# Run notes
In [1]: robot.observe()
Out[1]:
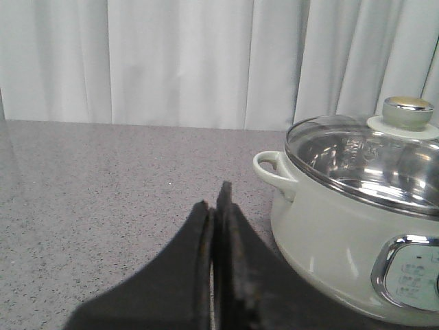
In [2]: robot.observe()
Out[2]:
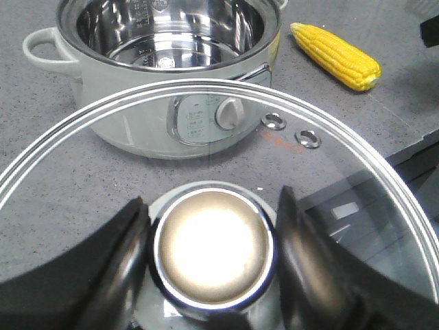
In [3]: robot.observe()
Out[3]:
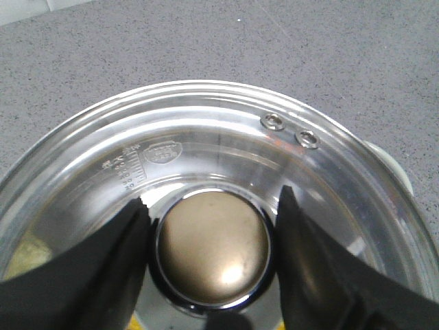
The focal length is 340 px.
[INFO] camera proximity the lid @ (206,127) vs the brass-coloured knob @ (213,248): brass-coloured knob
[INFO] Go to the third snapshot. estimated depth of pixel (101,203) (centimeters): 15
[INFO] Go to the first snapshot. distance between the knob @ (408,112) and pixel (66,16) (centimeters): 69
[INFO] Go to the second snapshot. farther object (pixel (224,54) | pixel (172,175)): pixel (224,54)
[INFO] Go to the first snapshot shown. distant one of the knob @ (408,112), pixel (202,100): pixel (202,100)
